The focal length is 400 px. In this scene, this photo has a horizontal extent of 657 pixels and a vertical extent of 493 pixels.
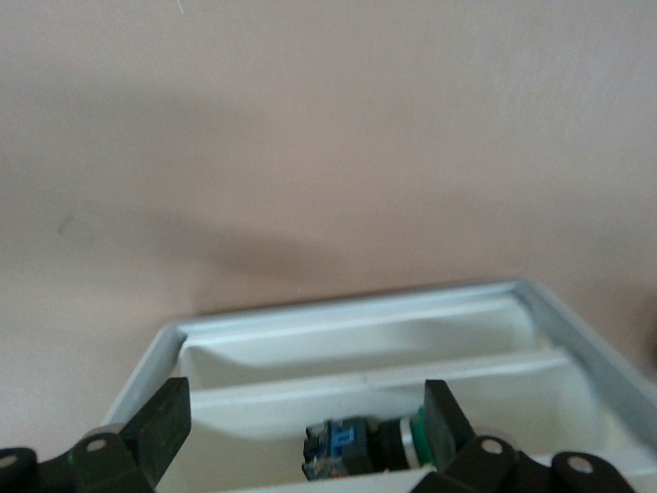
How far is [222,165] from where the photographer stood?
0.27m

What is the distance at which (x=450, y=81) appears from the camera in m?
0.25

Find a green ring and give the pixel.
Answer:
(421,440)

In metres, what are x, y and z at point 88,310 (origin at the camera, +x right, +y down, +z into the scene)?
(-0.197, 0.048, 0.320)

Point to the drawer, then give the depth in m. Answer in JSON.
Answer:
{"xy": [359, 354], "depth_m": 0.302}

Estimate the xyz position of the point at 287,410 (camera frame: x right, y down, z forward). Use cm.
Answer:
(-2.6, 9.4, 23.4)

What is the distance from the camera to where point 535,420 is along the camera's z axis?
9.39 inches

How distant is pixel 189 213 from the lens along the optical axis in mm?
286

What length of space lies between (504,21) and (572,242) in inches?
6.37

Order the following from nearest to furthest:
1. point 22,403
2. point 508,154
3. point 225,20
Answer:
point 225,20
point 508,154
point 22,403

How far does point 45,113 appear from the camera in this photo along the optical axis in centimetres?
25.9

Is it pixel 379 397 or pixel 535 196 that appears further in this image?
pixel 535 196

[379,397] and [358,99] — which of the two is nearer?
[379,397]

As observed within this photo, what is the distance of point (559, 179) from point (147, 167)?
11.24 inches

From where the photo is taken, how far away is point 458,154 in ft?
0.88

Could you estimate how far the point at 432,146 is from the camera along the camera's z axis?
26.6 cm

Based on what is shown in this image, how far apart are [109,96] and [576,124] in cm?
30.5

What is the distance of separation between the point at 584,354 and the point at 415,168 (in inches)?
6.03

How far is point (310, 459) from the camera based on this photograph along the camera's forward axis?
0.23m
